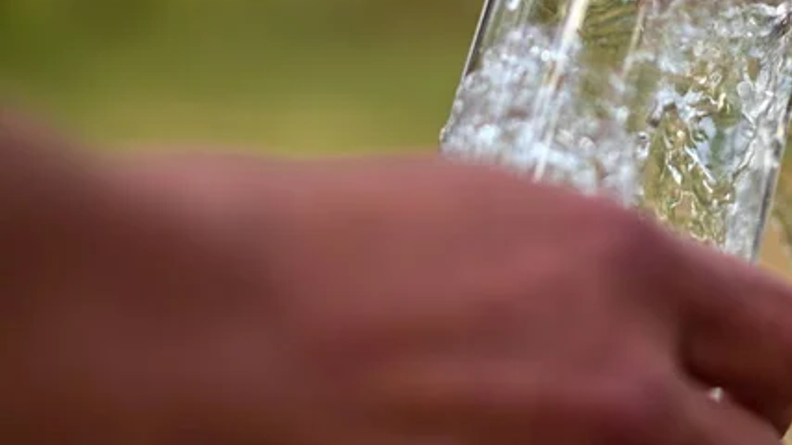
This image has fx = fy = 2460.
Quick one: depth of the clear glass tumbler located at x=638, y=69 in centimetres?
~54.1 cm
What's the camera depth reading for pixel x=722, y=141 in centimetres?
~55.9 cm
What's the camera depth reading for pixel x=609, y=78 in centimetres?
~53.9 cm
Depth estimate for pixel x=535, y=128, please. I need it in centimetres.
~53.9 cm
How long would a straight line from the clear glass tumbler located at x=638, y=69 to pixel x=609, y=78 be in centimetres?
~0.7 cm
